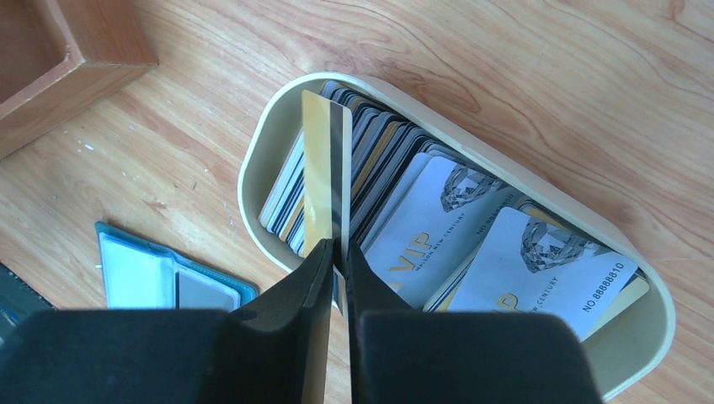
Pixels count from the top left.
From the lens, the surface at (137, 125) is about 10 inches away.
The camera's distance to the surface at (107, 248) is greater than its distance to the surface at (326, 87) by 5 inches.
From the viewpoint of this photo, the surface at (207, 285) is 10 inches away.
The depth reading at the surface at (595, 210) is 7 inches.
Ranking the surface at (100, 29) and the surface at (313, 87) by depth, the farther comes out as the surface at (100, 29).
